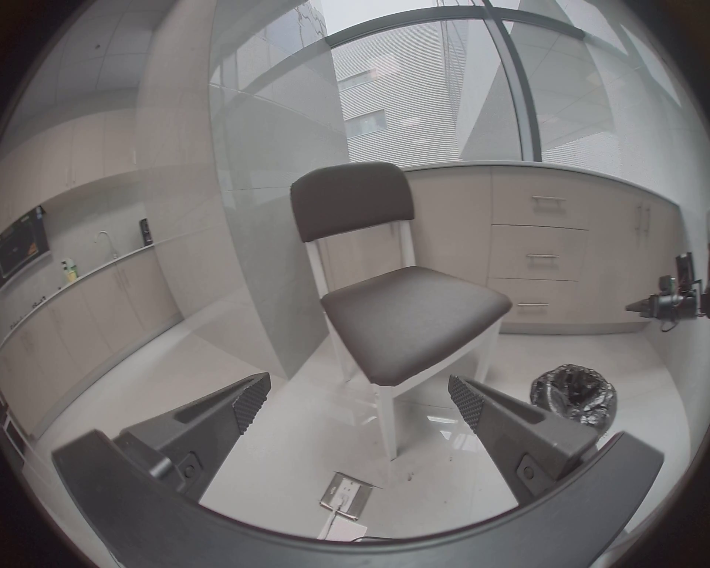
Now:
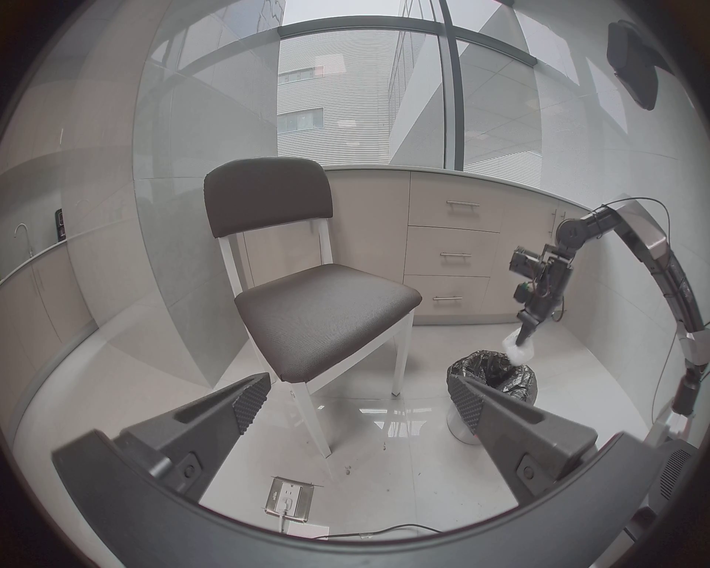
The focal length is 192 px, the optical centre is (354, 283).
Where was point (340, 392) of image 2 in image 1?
[411, 396]
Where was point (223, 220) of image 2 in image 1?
[311, 226]
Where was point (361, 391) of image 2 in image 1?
[434, 398]
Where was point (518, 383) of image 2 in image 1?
[600, 402]
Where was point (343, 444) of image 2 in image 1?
[409, 449]
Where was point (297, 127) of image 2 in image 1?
[361, 131]
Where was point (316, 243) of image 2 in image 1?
[396, 245]
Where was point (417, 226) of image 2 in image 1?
[501, 225]
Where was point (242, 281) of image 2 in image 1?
[327, 283]
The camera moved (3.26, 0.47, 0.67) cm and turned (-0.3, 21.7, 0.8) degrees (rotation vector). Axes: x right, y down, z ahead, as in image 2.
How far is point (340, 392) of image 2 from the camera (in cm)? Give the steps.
Same point in image 1: (411, 396)
Lens distortion: too large to triangulate
Estimated depth ~ 67.6 cm
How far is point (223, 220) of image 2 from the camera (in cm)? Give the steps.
Same point in image 1: (311, 226)
Lens distortion: too large to triangulate
Estimated depth ~ 41.2 cm
